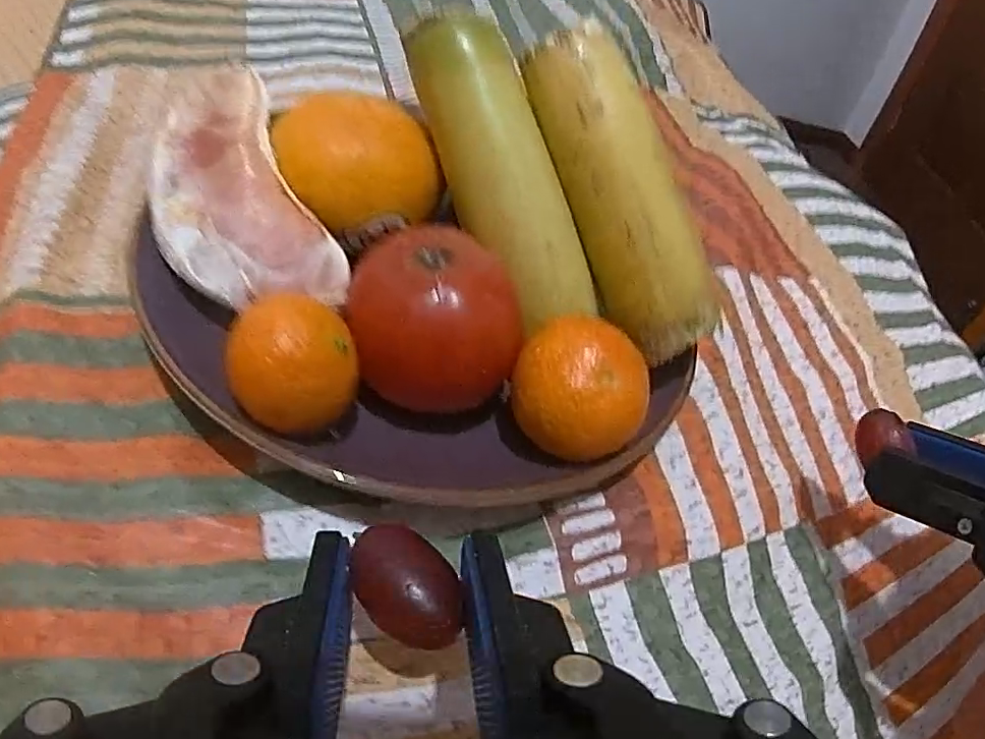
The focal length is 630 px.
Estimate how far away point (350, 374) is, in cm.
14.8
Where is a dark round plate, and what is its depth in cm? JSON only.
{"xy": [410, 455], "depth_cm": 16.0}
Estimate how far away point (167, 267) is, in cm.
17.7
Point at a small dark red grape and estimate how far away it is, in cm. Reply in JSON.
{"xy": [405, 585], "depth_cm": 11.5}
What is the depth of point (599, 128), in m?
0.165
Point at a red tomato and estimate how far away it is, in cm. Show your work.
Location: (433, 317)
Opposite edges: (408, 227), (460, 414)
Size in pixels = √((460 − 408)² + (414 − 227)²) = 194 px
Actual size ≈ 5.0 cm
Distance from the camera = focal length × actual size / size in pixels = 630 × 5.0 / 194 = 16.2 cm
